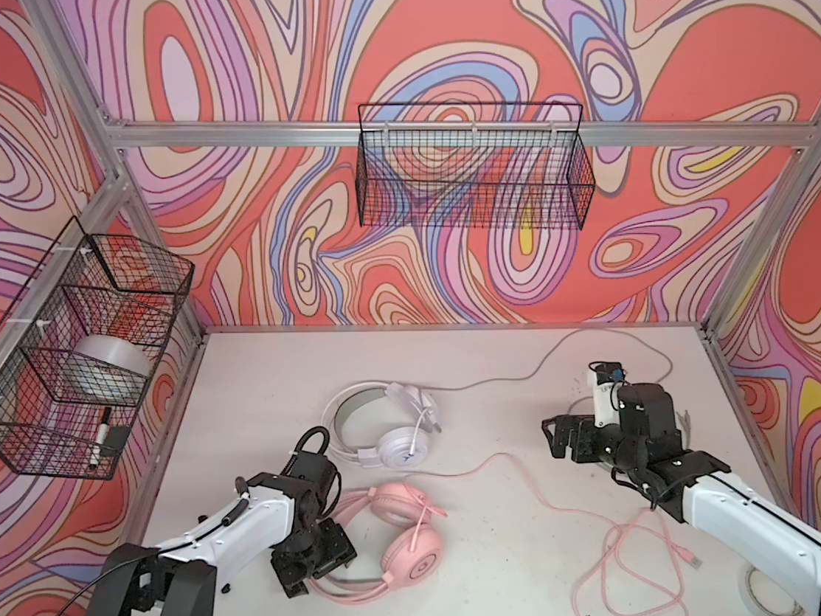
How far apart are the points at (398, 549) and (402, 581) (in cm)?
4.8
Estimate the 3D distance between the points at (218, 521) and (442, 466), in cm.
52.9
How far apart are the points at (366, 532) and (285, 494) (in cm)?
32.1
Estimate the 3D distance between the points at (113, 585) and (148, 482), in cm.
65.1
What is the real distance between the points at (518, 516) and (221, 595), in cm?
50.1
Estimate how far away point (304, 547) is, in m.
0.73
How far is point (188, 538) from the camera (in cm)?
50.2
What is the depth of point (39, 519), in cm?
77.5
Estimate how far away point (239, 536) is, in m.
0.54
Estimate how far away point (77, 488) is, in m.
0.85
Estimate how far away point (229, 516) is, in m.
0.54
